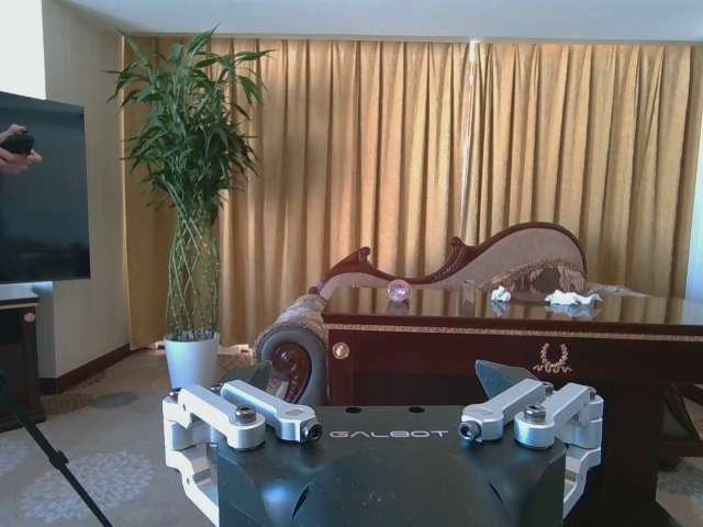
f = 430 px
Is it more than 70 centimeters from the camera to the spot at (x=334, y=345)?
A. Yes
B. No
A.
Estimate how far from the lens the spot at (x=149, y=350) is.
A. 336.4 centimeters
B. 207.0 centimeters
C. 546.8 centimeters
A.
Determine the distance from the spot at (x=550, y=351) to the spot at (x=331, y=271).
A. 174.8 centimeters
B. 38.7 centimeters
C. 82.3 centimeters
A.
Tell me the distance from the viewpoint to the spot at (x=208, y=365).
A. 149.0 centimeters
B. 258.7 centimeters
B.
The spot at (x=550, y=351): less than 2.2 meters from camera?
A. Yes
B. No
A.
